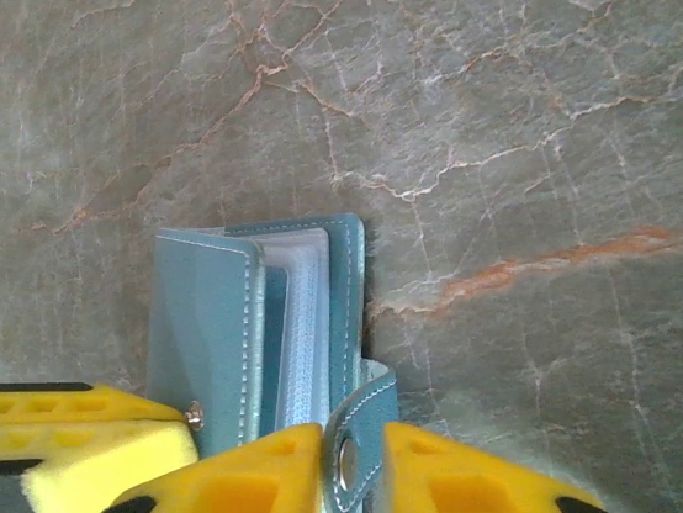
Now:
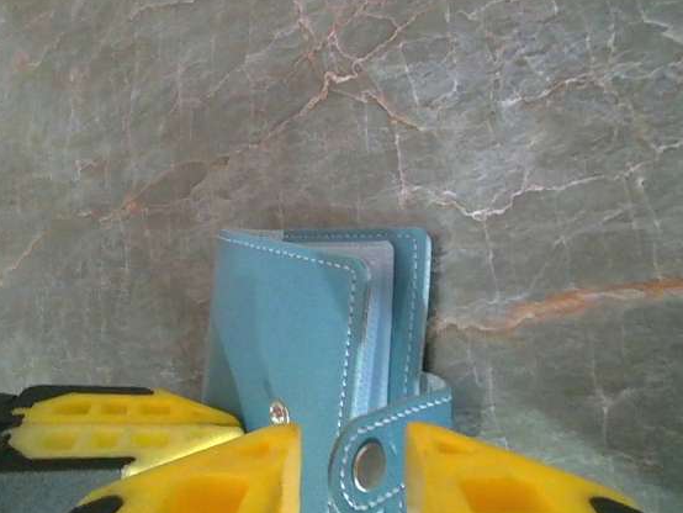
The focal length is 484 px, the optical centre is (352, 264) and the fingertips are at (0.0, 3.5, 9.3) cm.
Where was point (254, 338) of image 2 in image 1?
[195, 336]
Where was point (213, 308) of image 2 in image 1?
[154, 310]
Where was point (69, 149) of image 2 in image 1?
[21, 163]
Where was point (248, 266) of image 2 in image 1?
[183, 264]
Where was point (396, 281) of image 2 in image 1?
[332, 268]
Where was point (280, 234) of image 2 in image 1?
[222, 231]
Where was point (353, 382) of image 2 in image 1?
[294, 373]
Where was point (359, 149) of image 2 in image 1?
[292, 140]
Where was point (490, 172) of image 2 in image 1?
[416, 151]
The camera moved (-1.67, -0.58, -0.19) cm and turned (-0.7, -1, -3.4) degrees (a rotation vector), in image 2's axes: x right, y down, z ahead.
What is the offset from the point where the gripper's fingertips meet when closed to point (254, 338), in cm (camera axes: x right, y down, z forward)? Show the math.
In image 1: (195, 336)
Lens distortion: small
Without the rotation = (195, 336) rotated by (0.7, 1, 3.4) degrees = (201, 320)
Parallax in x = 201 − 254 = -53 px
Pixels from centre = 201 − 352 = -151 px
Depth = (focal length × move right − pixels from centre × move ahead) / parallax = (484 × (-1.67) − (-151) × (-0.19)) / (-53) = (-808.28 − 28.69) / (-53) = -836.97 / (-53) = 15.8 cm
Right of the camera = (x − centre x) × depth / focal length = (254 − 352) × 15.8 / 484 = -3.2 cm
Down from the camera = (y − centre y) × depth / focal length = (338 − 264) × 15.8 / 484 = 2.4 cm
From the fingertips = (right, down, depth) − fingertips = (-3.2, 2.4, 15.8) − (0.0, 3.5, 9.3) = (-3.2, -1.1, 6.5) cm
Between the fingers? no
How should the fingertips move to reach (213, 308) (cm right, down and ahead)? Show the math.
In image 1: (154, 310)
Lens distortion: small
Without the rotation = (154, 310) rotated by (0.7, 1, 3.4) degrees = (162, 292)
Parallax in x = 162 − 213 = -51 px
Pixels from centre = 162 − 352 = -190 px
Depth = (focal length × move right − pixels from centre × move ahead) / parallax = (484 × (-1.67) − (-190) × (-0.19)) / (-51) = (-808.28 − 36.1) / (-51) = -844.38 / (-51) = 16.6 cm
Right of the camera = (x − centre x) × depth / focal length = (213 − 352) × 16.6 / 484 = -4.8 cm
Down from the camera = (y − centre y) × depth / focal length = (308 − 264) × 16.6 / 484 = 1.5 cm
From the fingertips = (right, down, depth) − fingertips = (-4.8, 1.5, 16.6) − (0.0, 3.5, 9.3) = (-4.8, -2.0, 7.3) cm
Between the fingers? no
